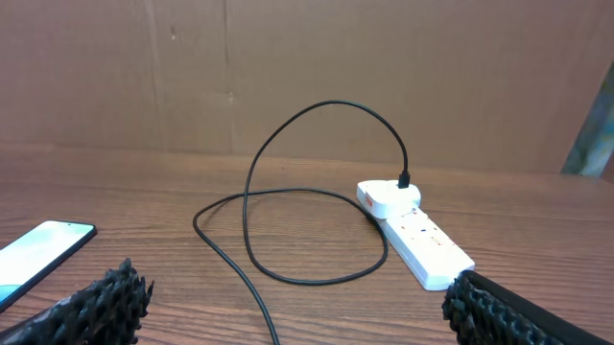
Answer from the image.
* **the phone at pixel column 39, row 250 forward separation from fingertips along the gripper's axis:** 208 millimetres
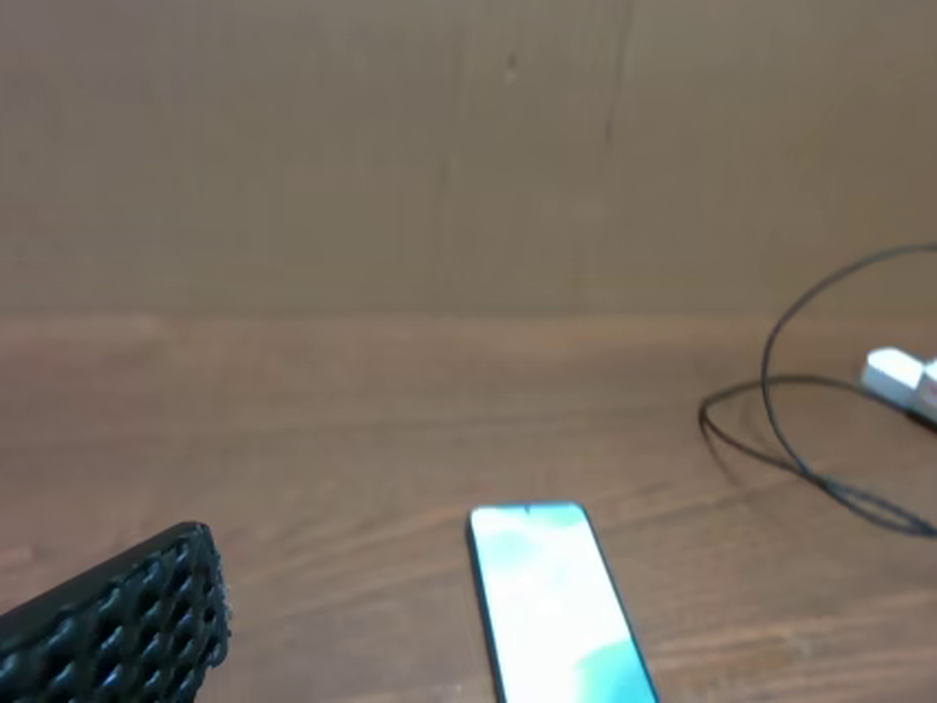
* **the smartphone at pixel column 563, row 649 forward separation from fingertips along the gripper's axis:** 178 millimetres
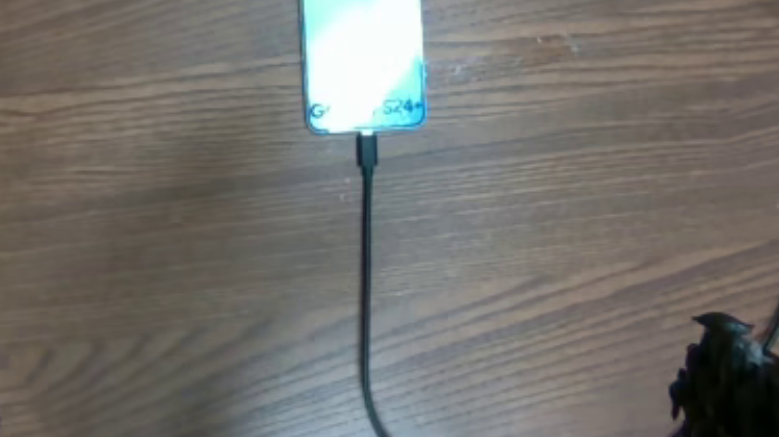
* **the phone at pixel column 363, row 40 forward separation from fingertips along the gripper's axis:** 337 millimetres
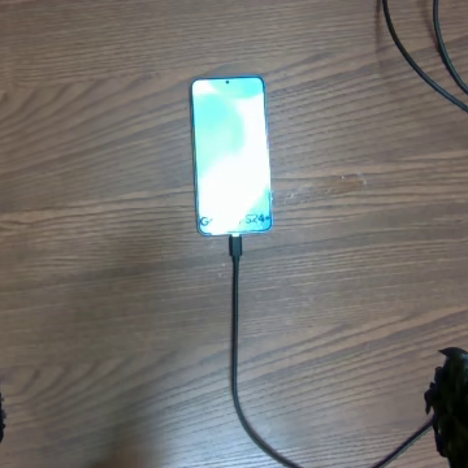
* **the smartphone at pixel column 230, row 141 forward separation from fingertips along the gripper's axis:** 353 millimetres
